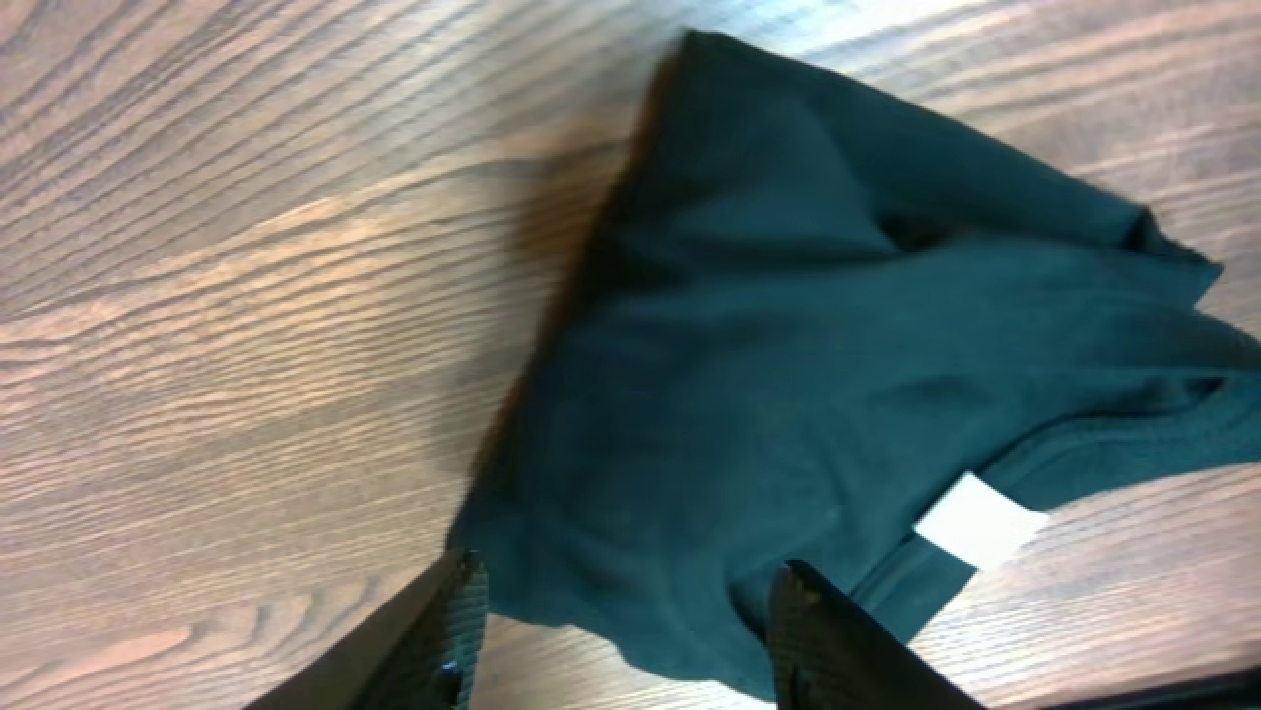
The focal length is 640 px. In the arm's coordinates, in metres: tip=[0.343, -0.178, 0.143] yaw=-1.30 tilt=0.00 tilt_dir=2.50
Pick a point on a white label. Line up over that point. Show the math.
White label: pixel (974, 523)
Going straight down, the gripper lands at: (633, 300)
Offset right in the image ≈ 0.122 m
Offset up in the image ≈ -0.081 m
Image right, in the arm's axes = (cos(yaw), sin(yaw)) = (cos(-1.30), sin(-1.30)) = (0.267, -0.964)
Image up, in the arm's axes = (-sin(yaw), cos(yaw)) = (0.964, 0.267)
Move = offset right * image right + offset up * image up = 0.122 * (0.267, -0.964) + (-0.081) * (0.964, 0.267) = (-0.046, -0.139) m
New position = tip + move = (0.343, -0.178) + (-0.046, -0.139) = (0.297, -0.317) m
Distance to move = sqrt((-0.046)^2 + (-0.139)^2) = 0.146 m
Lined up already (within 0.02 m)? 0.146 >= 0.02, so no
